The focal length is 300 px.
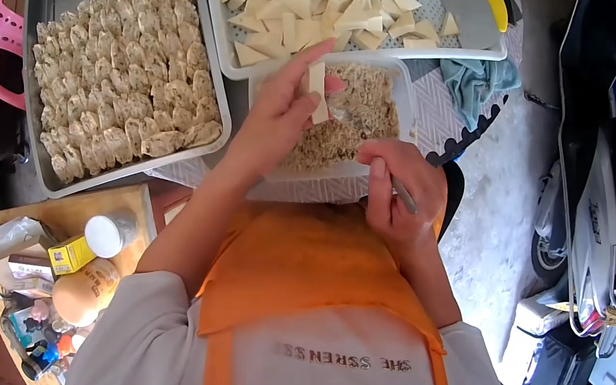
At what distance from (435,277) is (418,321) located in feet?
0.41

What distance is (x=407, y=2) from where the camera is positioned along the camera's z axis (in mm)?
374

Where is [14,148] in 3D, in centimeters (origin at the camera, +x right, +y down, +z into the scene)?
(-132.9, -24.0, 86.2)

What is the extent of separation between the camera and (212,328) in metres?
0.20

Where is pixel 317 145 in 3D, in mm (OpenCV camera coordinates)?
(13, -63, 396)

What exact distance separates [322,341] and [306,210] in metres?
0.27

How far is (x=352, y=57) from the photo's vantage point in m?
0.35

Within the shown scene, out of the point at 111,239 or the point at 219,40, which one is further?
the point at 111,239

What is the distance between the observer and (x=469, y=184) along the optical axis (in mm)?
1176

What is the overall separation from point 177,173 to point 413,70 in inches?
15.57

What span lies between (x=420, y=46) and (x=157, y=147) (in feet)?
1.32

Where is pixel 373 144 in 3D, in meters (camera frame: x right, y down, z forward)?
(0.055, -0.040, 0.245)

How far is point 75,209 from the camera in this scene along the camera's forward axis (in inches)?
20.25

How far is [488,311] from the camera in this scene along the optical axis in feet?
4.23

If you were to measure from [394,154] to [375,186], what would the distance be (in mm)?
33

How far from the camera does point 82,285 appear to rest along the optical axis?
42.2 centimetres

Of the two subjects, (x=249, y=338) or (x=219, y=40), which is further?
(x=219, y=40)

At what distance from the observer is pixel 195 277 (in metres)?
0.32

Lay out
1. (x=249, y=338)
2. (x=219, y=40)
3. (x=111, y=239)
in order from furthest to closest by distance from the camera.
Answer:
1. (x=111, y=239)
2. (x=219, y=40)
3. (x=249, y=338)

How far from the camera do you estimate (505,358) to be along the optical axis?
1.24m

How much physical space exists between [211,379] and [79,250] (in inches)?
18.68

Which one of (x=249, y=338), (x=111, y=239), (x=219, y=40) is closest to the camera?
(x=249, y=338)
